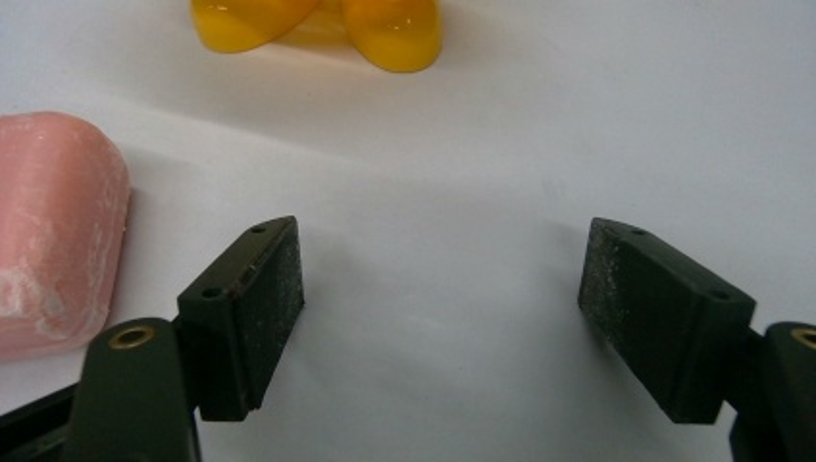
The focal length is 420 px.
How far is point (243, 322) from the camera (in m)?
0.064
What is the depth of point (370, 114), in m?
0.134
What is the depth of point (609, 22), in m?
0.157
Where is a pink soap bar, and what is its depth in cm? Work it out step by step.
Pixel: (64, 170)
Endpoints: (64, 114), (64, 349)
Size in pixels = 349 − 114 = 235 px
True size ≈ 5.4 cm
Distance = focal length × true size / size in pixels = 420 × 5.4 / 235 = 9.7 cm
